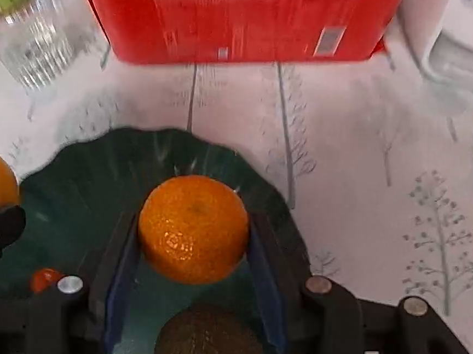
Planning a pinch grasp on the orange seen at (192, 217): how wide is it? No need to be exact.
4 cm
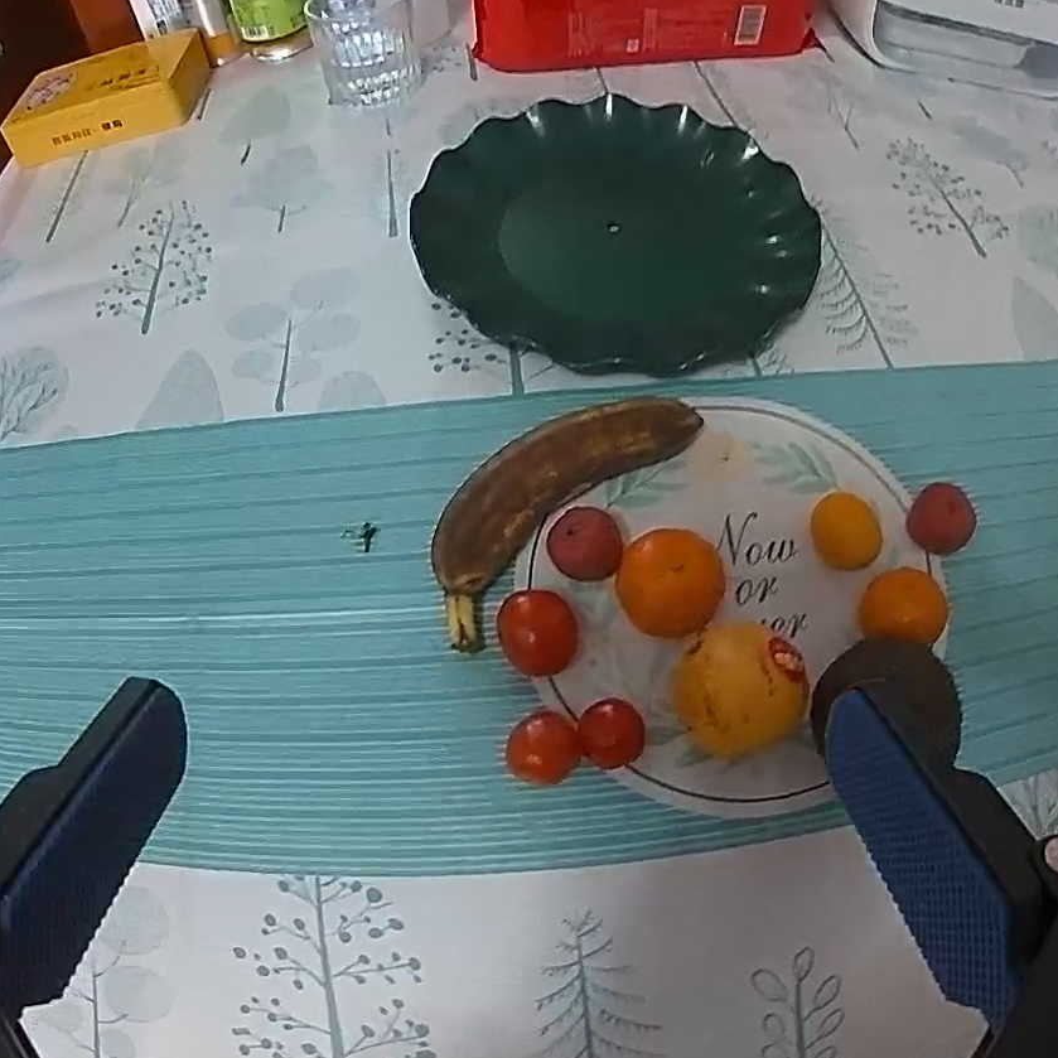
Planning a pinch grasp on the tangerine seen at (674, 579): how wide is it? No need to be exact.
5 cm
